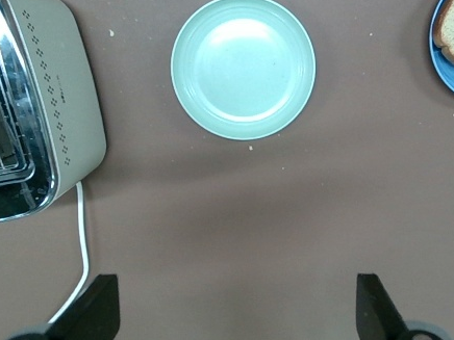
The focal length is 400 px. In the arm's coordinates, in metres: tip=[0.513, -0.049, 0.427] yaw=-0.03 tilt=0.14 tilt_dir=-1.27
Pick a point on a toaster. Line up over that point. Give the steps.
Toaster: at (7, 60)
Spot straight below the gripper: (244, 109)
Error right in the image ≈ -0.223 m
Error up in the image ≈ 0.082 m
Image right, in the arm's axes = (cos(yaw), sin(yaw)) = (cos(-0.03), sin(-0.03)) = (1.000, -0.030)
Image up, in the arm's axes = (-sin(yaw), cos(yaw)) = (0.030, 1.000)
Move = error right * image right + error up * image up = -0.223 * (1.000, -0.030) + 0.082 * (0.030, 1.000) = (-0.221, 0.089) m
New position = tip + move = (0.513, -0.049) + (-0.221, 0.089) = (0.292, 0.040) m
Length of the move = sqrt((-0.221)^2 + 0.089^2) = 0.238 m
Lined up before moving (within 0.02 m)? 0.238 >= 0.02, so no
